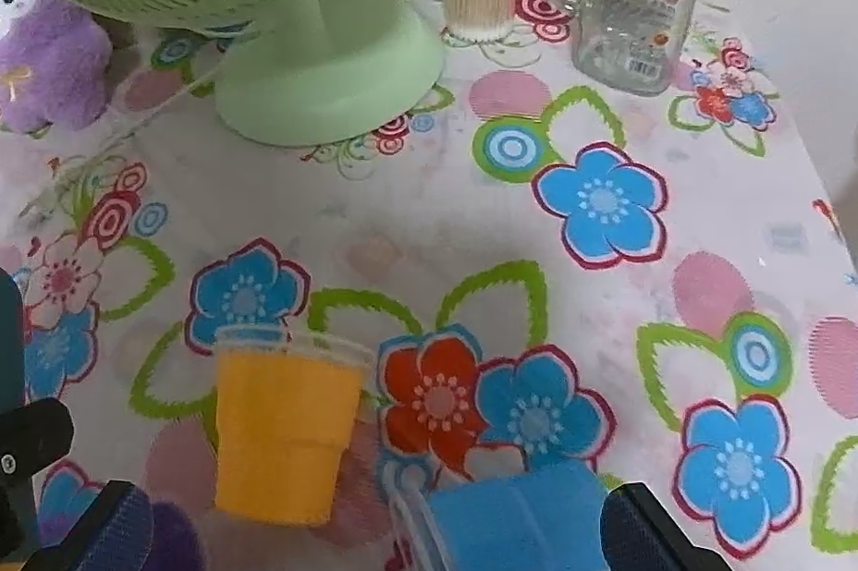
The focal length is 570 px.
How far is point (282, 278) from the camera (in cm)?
33.0
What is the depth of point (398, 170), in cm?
34.9
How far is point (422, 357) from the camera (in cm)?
29.6
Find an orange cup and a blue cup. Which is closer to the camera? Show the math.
Orange cup: pixel (288, 391), depth ≈ 23.2 cm
Blue cup: pixel (495, 550), depth ≈ 19.2 cm
Compare the depths: 19.2 < 23.2
Closer: blue cup
